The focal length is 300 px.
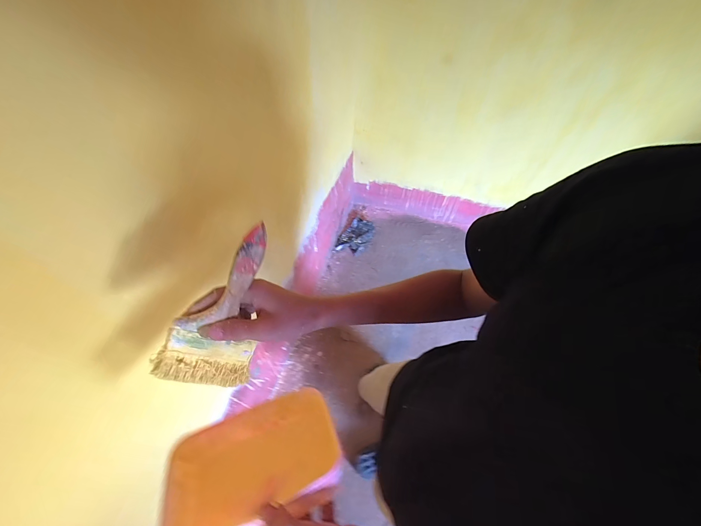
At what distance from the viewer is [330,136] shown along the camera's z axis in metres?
1.51

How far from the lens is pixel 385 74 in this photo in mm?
1070

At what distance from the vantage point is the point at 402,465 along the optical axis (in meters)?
0.47

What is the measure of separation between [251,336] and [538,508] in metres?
0.45

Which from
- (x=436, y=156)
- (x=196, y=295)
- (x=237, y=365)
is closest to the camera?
(x=237, y=365)

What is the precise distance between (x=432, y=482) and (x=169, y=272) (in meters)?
0.60

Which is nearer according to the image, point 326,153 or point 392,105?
point 392,105

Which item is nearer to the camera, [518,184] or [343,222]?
[518,184]

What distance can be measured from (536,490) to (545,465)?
0.04 m

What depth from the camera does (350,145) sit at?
1588 mm

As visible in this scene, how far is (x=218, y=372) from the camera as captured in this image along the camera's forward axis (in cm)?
34.0

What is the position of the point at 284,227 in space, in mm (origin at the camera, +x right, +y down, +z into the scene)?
(-200, -107, 899)

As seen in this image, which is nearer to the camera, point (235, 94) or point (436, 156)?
point (235, 94)

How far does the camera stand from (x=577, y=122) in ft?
3.99

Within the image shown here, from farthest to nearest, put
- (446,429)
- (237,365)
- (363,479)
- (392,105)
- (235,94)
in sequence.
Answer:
1. (392,105)
2. (363,479)
3. (235,94)
4. (446,429)
5. (237,365)

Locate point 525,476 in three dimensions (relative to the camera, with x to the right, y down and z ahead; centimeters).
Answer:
(25.2, 30.8, 42.5)

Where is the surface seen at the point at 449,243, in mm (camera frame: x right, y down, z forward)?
(619, -121, 1843)

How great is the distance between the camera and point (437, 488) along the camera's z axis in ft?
1.46

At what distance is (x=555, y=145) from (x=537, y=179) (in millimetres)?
217

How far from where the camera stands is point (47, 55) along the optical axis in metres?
0.75

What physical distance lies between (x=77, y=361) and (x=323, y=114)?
1.26 metres

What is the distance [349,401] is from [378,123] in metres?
1.31

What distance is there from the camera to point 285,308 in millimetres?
338
